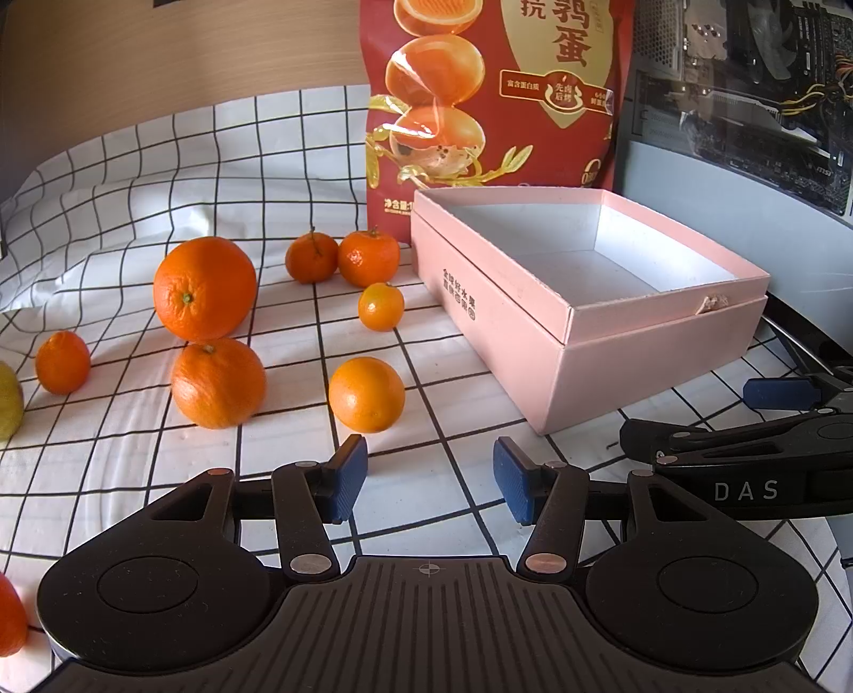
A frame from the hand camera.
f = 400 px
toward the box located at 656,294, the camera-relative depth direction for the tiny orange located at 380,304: closer
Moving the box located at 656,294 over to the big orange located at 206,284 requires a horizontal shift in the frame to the left.
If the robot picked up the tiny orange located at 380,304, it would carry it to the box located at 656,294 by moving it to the right in the frame.
